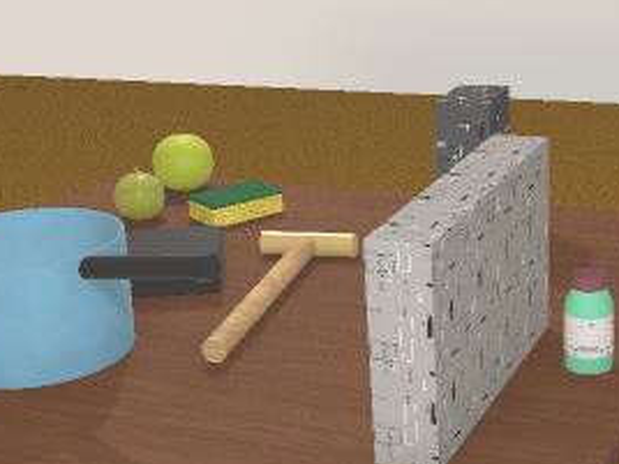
* **distance camera to the sponge at (236, 204):** 1.71 m
* **distance from camera to the pot at (35, 305):** 1.25 m
* **farther from lens, the point at (151, 243) or the bottle at (590, 322):** The point at (151, 243)
* **the point at (107, 275) to the pot at (35, 305) dist:** 0.07 m
* **measured depth of the point at (319, 250):** 1.57 m
